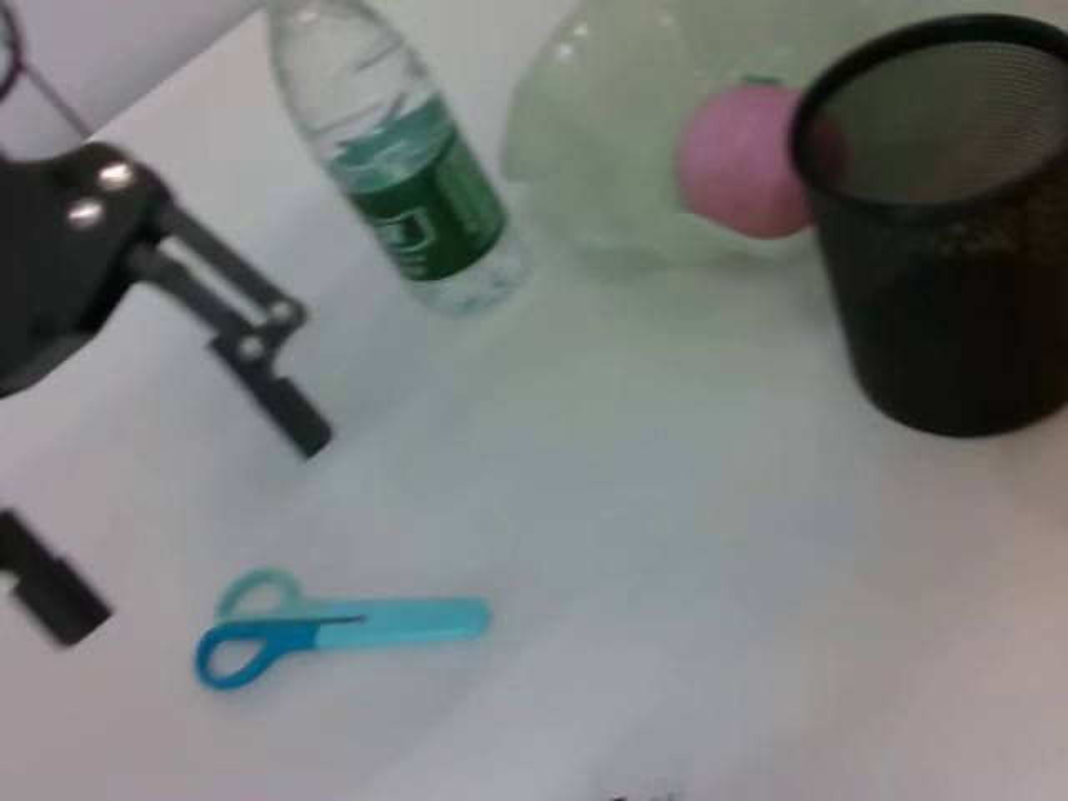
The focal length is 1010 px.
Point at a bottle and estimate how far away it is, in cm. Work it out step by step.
Position in the image: (369, 109)
Edge pixels: (337, 181), (447, 112)
Size in the image = √((447 - 337)² + (181 - 112)²) = 130 px
Physical size ≈ 5.3 cm
Depth = focal length × physical size / size in the image = 1010 × 5.3 / 130 = 41.2 cm
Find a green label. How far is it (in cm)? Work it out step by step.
Position in the image: (436, 221)
Edge pixels: (383, 246), (488, 184)
Size in the image = √((488 - 383)² + (246 - 184)²) = 122 px
Physical size ≈ 5.3 cm
Depth = focal length × physical size / size in the image = 1010 × 5.3 / 122 = 43.9 cm
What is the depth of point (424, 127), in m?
0.405
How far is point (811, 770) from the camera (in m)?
0.288
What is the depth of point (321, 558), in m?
0.412
